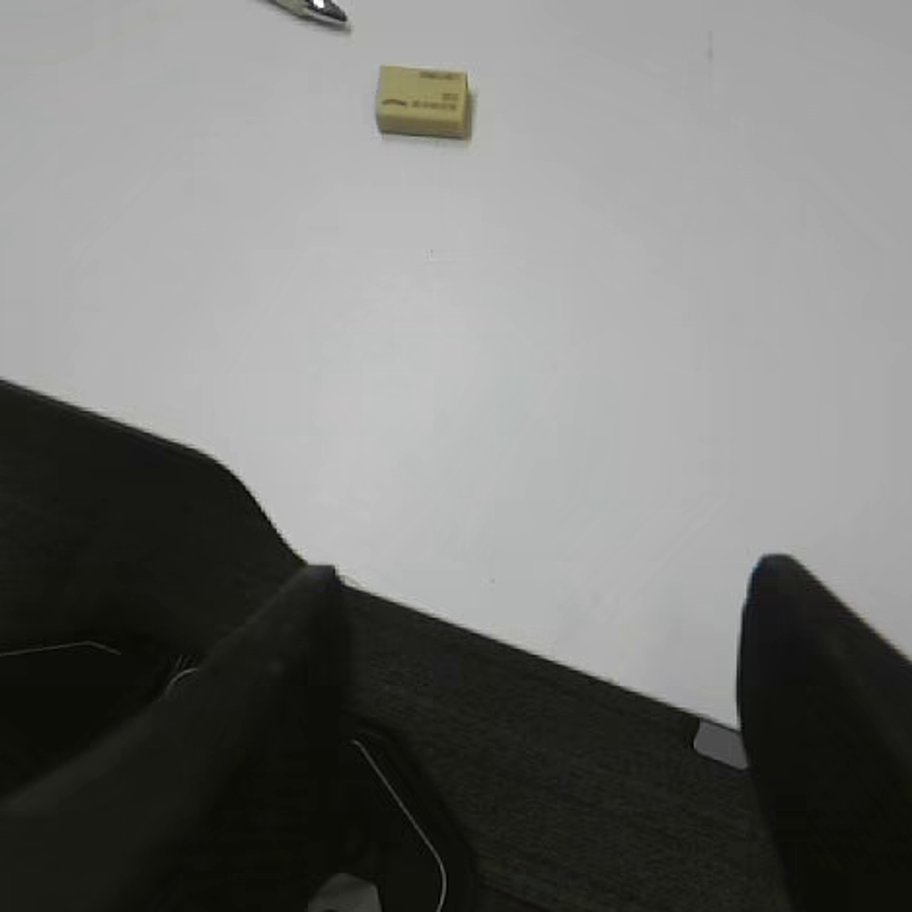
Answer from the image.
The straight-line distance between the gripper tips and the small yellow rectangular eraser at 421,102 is 10 inches.
